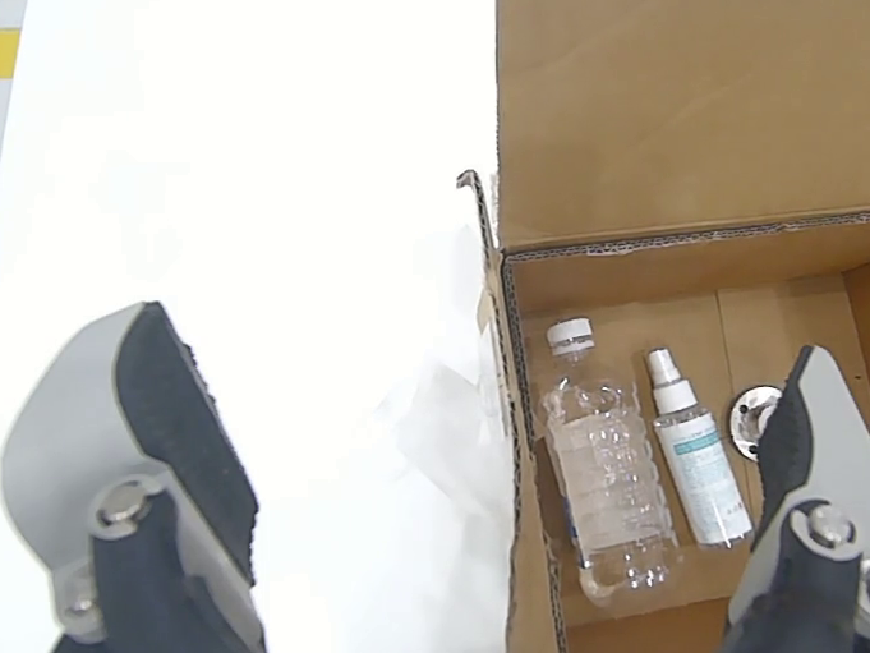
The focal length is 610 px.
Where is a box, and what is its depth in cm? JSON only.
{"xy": [739, 168], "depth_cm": 28.2}
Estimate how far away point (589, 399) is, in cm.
40.5
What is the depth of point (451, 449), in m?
0.435
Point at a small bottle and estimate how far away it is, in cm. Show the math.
Pixel: (704, 482)
Edge pixels: (656, 349), (728, 545)
Apparent span = sqrt((728 - 656)**2 + (545 - 349)**2) = 209 px
Real span ~ 13.9 cm
Depth = focal length * real span / apparent span = 610 * 13.9 / 209 = 40.6 cm
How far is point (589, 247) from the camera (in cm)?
30.3
